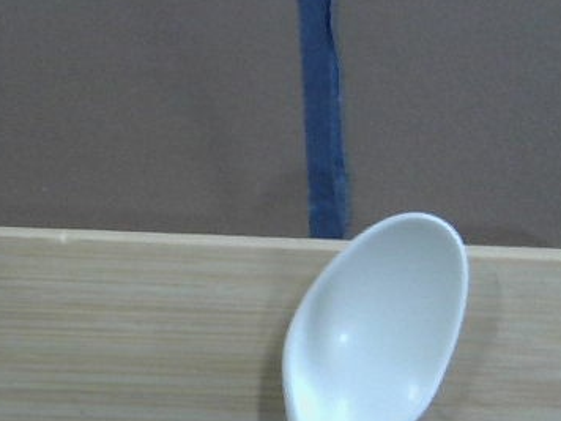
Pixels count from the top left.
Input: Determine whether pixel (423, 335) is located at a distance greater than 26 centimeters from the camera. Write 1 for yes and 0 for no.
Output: 0
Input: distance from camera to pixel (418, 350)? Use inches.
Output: 6.2 inches
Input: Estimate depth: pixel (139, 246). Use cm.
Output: 16.1 centimeters
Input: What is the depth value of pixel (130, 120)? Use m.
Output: 0.176 meters
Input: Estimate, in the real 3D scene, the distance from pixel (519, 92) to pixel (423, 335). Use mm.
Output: 67 millimeters
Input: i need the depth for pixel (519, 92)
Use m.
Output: 0.183 meters
